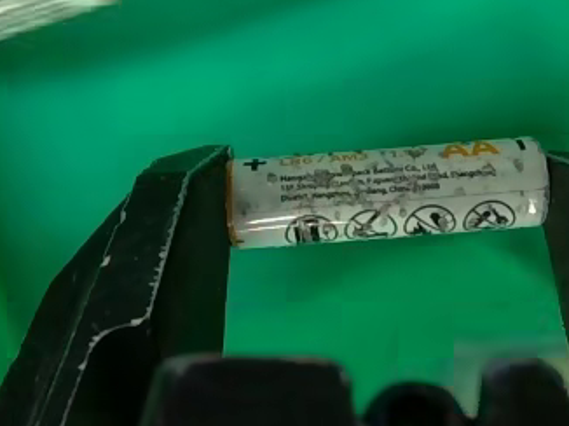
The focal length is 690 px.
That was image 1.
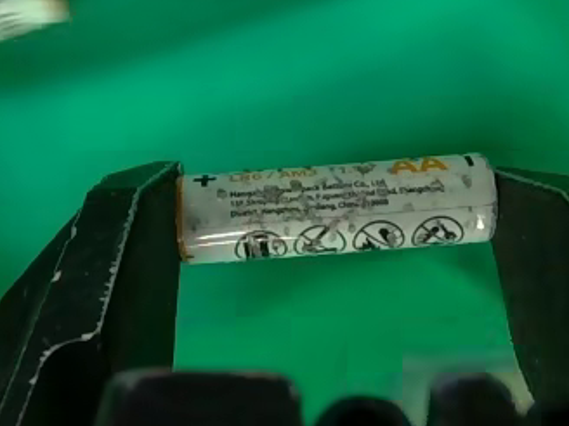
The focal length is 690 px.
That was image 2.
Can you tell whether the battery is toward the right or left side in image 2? Right.
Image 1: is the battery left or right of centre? Right.
